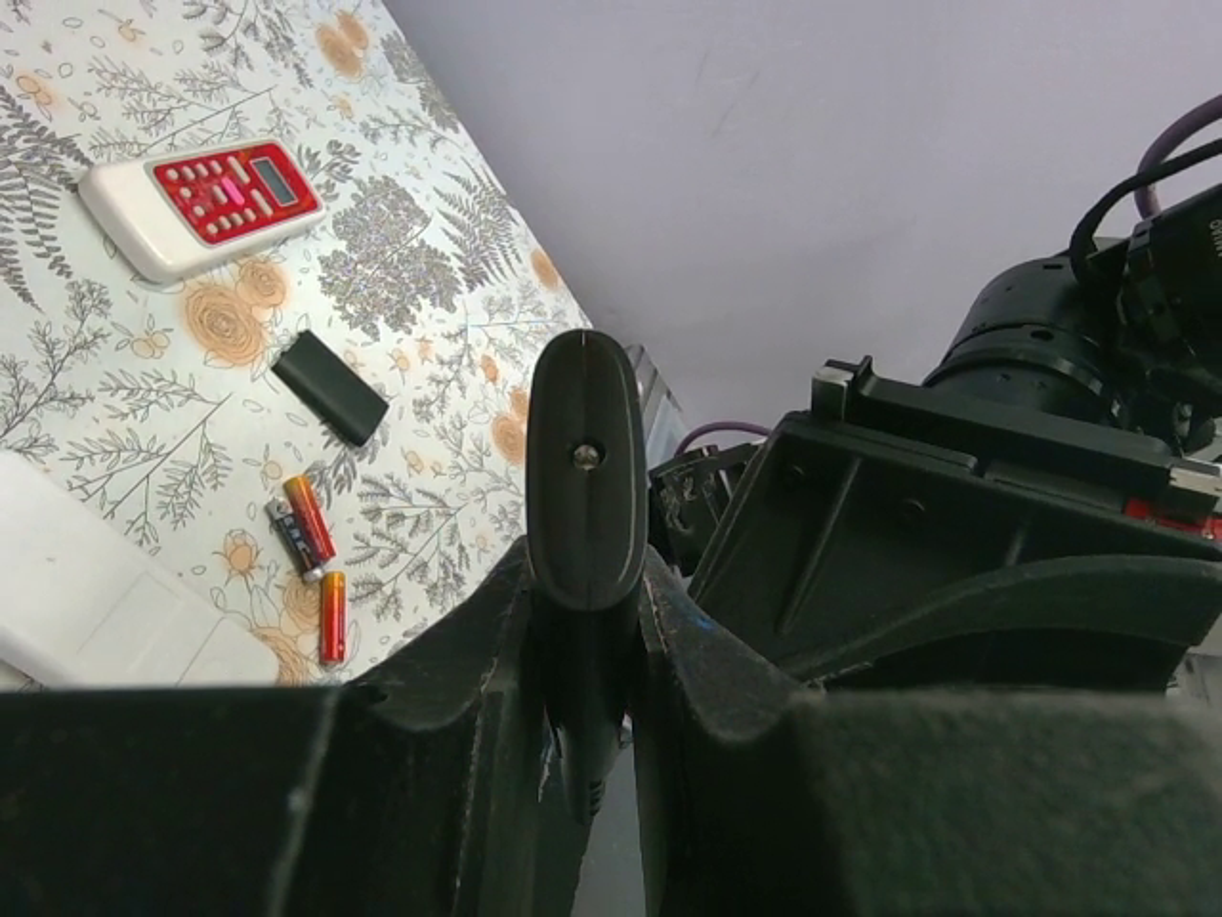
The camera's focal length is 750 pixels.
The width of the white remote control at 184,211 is 5 centimeters.
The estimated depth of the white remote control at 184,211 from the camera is 35 centimeters.
